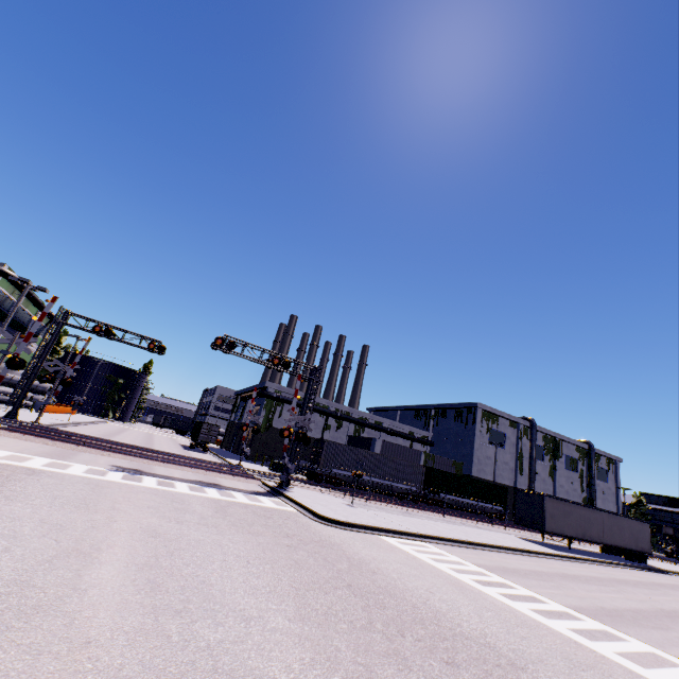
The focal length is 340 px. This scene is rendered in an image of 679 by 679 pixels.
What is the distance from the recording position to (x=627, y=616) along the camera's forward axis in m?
11.5

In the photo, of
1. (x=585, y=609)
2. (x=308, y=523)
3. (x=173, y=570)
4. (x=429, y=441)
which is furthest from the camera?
(x=429, y=441)

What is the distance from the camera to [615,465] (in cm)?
6806

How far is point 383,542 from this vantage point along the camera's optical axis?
46.3 ft

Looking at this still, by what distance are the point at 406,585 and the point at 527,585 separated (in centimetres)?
666

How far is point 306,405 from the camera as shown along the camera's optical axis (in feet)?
83.6

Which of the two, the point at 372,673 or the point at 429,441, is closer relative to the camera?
the point at 372,673

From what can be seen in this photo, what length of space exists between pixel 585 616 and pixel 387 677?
9379 mm

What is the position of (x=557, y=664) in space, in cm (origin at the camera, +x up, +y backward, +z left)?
(-627, -655, -421)

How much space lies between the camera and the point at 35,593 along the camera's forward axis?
15.8 feet

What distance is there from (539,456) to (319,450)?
45.5 m

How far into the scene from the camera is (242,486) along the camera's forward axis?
20812 millimetres

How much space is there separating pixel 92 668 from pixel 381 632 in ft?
14.9

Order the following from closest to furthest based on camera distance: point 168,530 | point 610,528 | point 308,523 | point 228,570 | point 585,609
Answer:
point 228,570 → point 168,530 → point 585,609 → point 308,523 → point 610,528

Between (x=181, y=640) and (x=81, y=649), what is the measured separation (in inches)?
45.8

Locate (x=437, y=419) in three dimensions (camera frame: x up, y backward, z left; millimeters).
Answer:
(-14112, -59812, -17290)

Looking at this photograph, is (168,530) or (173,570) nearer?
(173,570)

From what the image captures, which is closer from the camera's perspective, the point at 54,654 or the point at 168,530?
the point at 54,654

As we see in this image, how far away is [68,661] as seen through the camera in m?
3.72

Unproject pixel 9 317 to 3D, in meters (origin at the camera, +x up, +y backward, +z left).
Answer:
(1.63, -25.47, 24.79)

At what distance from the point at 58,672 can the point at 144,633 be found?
111 centimetres

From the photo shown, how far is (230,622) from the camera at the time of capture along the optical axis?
5.29m

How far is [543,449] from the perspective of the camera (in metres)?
59.0
